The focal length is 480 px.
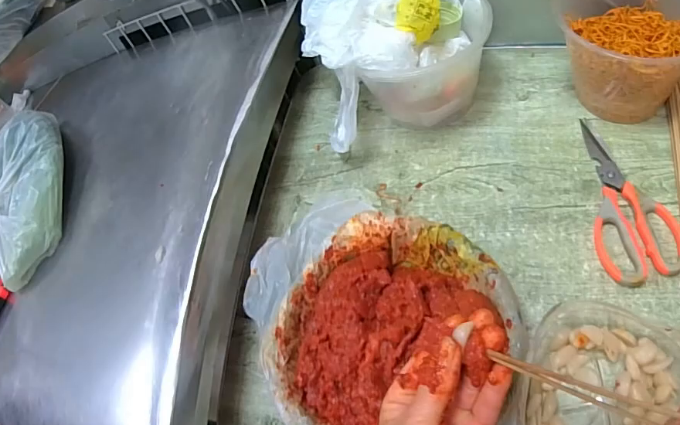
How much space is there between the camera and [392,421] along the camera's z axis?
26.9 cm

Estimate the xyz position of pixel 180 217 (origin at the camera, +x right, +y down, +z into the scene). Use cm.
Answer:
(-15.8, 0.3, 44.8)

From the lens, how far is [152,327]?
1.295ft

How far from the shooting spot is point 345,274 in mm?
415

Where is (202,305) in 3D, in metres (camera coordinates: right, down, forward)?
(-0.131, 0.081, 0.426)

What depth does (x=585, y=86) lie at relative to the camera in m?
0.46

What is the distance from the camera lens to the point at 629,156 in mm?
441

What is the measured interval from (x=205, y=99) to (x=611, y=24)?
18.19 inches

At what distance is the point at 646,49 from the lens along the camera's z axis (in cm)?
38.5

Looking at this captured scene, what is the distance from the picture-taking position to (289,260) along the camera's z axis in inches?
18.48

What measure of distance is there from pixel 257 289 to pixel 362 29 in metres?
0.28

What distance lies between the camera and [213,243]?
0.44 metres

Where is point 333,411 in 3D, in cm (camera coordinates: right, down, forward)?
(-1.2, 16.1, 36.8)

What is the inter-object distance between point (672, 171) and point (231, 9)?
607 mm

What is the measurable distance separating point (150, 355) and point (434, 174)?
34.5cm

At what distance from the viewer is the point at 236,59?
0.55 metres
